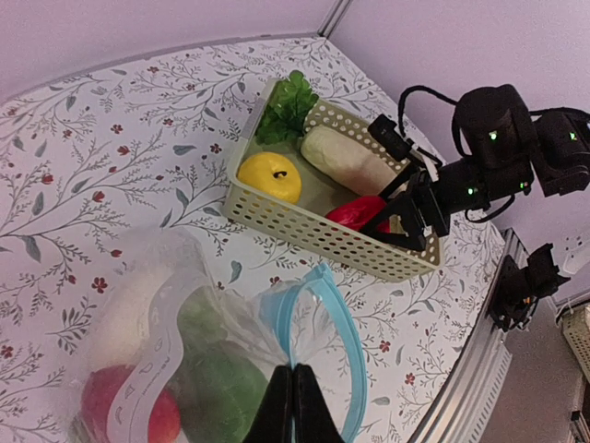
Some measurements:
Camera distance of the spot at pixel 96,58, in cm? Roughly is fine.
It's roughly 41 centimetres from the lens.
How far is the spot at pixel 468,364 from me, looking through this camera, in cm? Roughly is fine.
It's about 42 centimetres away.
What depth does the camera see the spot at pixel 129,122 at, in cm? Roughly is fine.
It's roughly 38 centimetres from the lens.
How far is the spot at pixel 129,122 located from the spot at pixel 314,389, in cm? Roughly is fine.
Best guess: 42 centimetres.
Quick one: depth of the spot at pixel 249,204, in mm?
Around 338 millimetres.
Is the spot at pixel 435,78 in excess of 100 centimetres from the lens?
no
